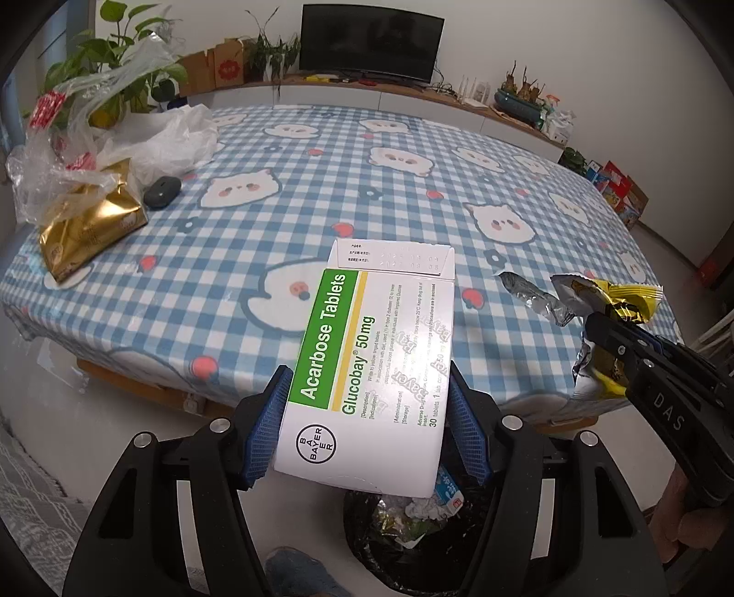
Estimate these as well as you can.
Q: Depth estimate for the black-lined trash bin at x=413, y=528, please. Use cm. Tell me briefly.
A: About 40.7 centimetres.
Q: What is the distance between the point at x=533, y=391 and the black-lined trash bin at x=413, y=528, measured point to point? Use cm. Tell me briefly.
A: About 41.7 centimetres.
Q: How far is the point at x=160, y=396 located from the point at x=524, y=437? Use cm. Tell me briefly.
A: The distance is about 57.6 centimetres.
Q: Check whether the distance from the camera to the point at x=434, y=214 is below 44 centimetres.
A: Yep.
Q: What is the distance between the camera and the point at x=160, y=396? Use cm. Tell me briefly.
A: The camera is 41.4 centimetres from the point at x=160, y=396.
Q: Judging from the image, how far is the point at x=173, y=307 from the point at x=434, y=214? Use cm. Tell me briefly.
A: Best guess: 29.5 centimetres.
